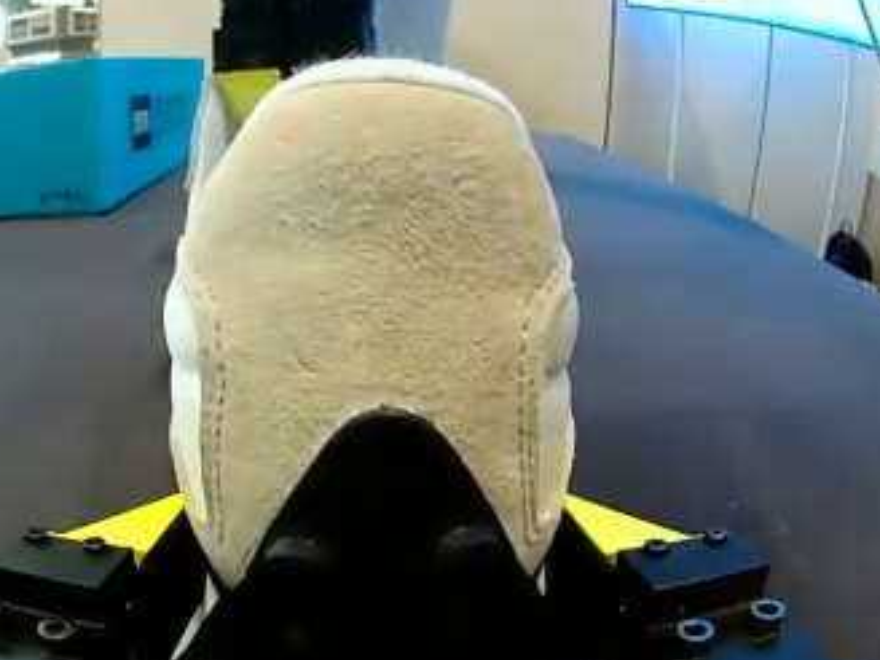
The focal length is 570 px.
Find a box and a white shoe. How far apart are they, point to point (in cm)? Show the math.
Box: at (65, 138), depth: about 43.1 cm
White shoe: at (374, 258), depth: about 7.8 cm
Difference in the image plane: about 30.2 cm
Depth difference = 43.1 - 7.8 = 35.3 cm
Distance = sqrt(difference in the image plane^2 + depth difference^2) = sqrt(30.2^2 + 35.3^2) = 46.5 cm
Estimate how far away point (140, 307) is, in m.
0.287
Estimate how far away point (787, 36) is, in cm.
186.7
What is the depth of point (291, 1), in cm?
14.2
